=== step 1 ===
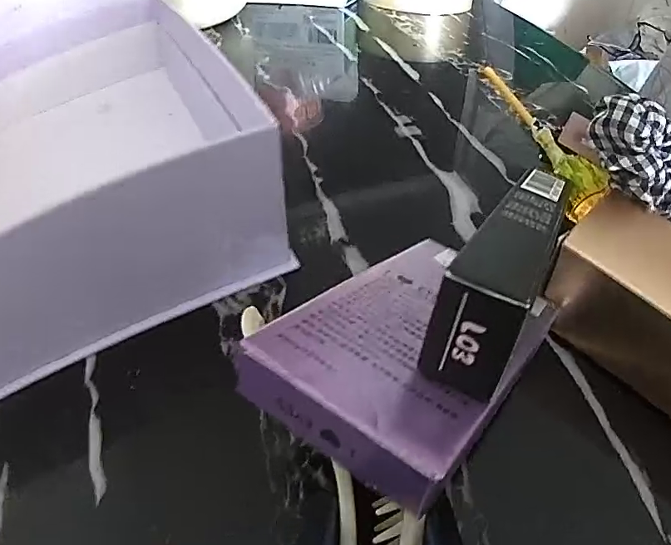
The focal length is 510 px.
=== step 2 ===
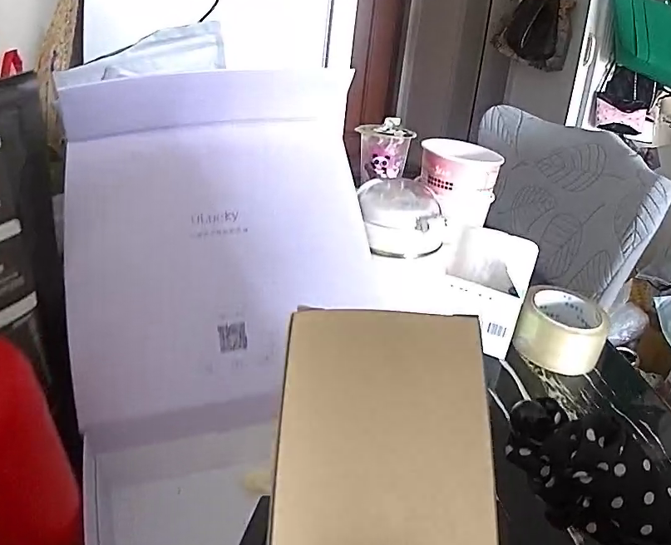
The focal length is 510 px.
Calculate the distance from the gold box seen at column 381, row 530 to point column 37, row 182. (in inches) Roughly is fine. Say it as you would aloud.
Twelve inches.
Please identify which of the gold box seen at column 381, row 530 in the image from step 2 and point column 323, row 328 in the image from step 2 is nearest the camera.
The gold box seen at column 381, row 530 in the image from step 2.
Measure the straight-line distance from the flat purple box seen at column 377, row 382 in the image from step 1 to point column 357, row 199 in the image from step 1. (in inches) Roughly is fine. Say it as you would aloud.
Five inches.
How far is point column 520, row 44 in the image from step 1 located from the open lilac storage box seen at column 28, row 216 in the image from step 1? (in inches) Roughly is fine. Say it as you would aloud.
Fifteen inches.
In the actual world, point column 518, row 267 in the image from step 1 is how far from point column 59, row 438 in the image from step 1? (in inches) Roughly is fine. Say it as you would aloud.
Five inches.
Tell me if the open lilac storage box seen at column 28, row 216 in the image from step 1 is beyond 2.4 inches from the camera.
Yes.
